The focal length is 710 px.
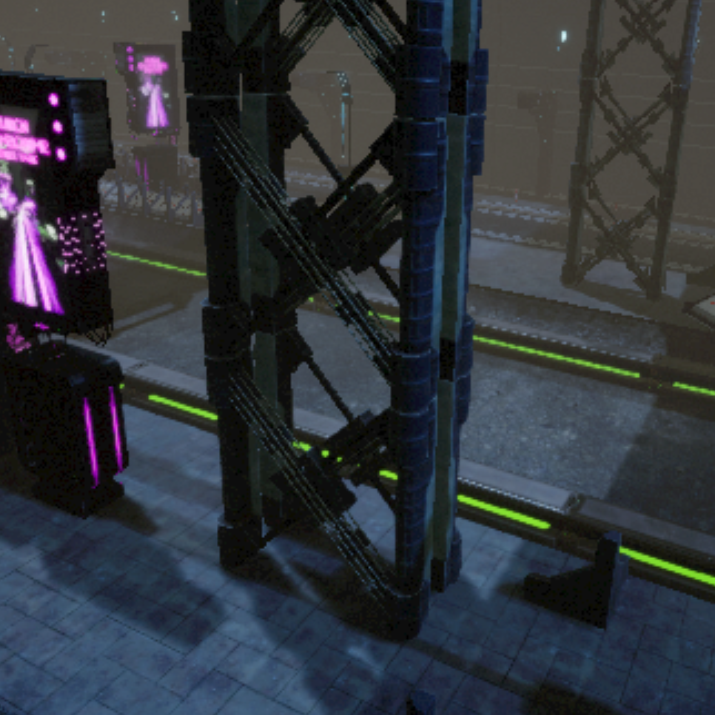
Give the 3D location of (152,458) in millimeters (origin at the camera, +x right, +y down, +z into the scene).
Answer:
(-3185, 1561, 12771)

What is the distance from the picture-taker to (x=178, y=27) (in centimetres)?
4289

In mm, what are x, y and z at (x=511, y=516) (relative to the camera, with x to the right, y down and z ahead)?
(2718, 2679, 12233)

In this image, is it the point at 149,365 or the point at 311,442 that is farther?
the point at 149,365

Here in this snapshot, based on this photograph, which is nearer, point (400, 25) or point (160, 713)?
point (400, 25)

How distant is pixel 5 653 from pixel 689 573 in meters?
9.05

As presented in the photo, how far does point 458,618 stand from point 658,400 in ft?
30.9

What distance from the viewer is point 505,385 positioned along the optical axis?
17.1m

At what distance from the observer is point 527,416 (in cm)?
1574

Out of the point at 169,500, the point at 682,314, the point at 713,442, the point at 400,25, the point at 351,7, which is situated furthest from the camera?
the point at 682,314

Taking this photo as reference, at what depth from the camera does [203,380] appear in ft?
53.0

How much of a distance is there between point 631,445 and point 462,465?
4217 mm

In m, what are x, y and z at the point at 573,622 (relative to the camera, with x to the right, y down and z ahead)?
(2.75, 3.27, 8.89)

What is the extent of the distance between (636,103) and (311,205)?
27.0 m

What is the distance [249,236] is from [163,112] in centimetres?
2195

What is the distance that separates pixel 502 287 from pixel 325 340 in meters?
5.33

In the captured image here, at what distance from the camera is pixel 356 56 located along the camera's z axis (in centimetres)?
3649

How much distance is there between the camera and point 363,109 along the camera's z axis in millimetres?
37497

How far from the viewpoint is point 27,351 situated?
36.6 ft

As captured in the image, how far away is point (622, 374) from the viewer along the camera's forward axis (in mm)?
17028

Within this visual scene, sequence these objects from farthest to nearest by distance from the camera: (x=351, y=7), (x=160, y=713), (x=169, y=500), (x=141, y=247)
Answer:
(x=141, y=247) → (x=169, y=500) → (x=160, y=713) → (x=351, y=7)

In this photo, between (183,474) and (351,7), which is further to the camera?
(183,474)

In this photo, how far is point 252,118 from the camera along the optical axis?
27.8 feet
